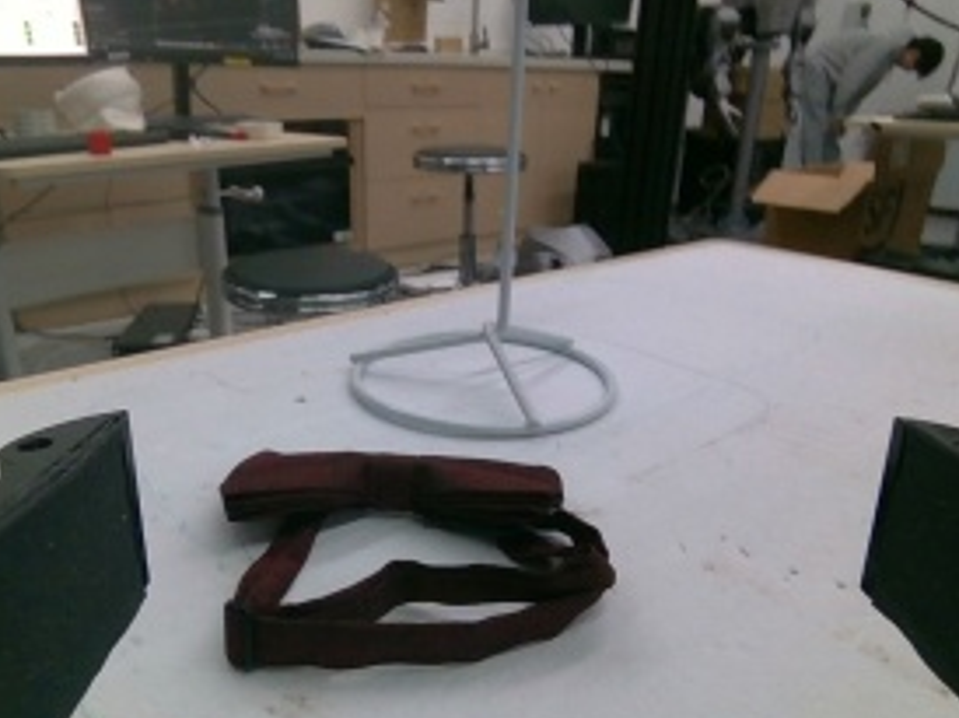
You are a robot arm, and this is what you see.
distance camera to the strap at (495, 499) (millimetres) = 252
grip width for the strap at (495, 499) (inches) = 4.2
